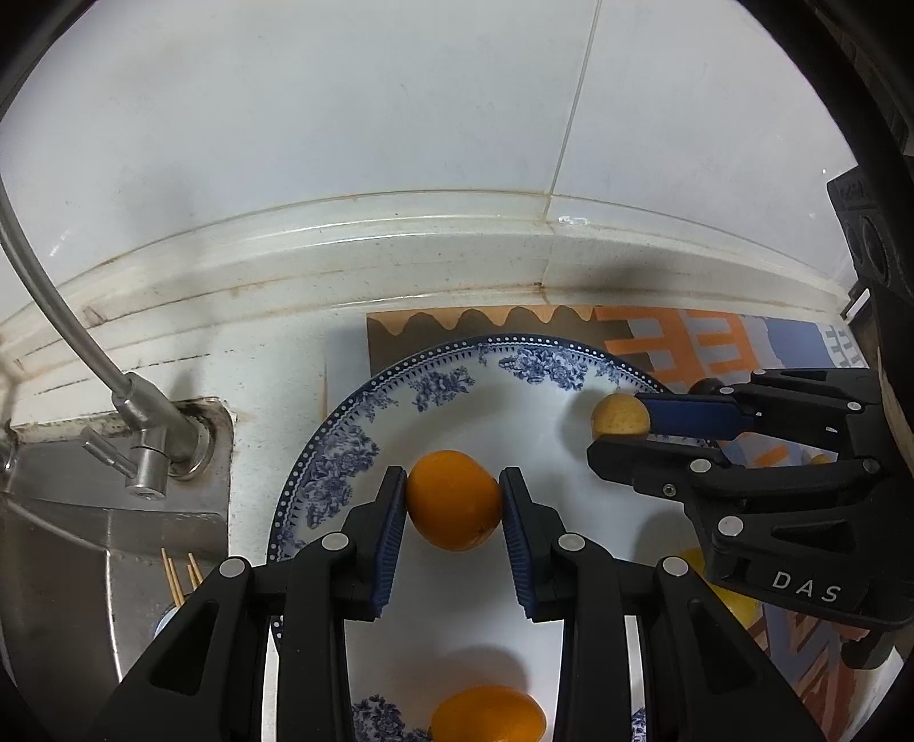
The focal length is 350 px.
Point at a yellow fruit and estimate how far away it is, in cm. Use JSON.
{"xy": [452, 495], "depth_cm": 10.2}
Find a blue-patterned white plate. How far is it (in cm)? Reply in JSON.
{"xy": [509, 400], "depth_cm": 15.9}
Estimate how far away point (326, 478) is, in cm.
12.7
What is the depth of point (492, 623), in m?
0.11
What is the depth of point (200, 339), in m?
0.17
